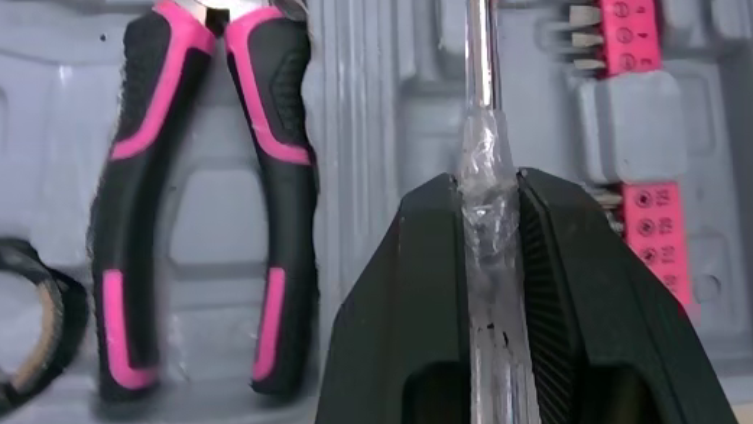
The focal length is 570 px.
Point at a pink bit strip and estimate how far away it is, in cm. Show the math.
Location: (188, 34)
Endpoints: (149, 145), (188, 11)
Apparent size = √((188 − 149)² + (145 − 11)²) = 140 px
Real size ≈ 3.7 cm
Distance = focal length × real size ÷ apparent size = 570 × 3.7 ÷ 140 = 15.1 cm
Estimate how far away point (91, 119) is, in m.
0.153
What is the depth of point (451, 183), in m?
0.096
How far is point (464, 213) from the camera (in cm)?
9.0
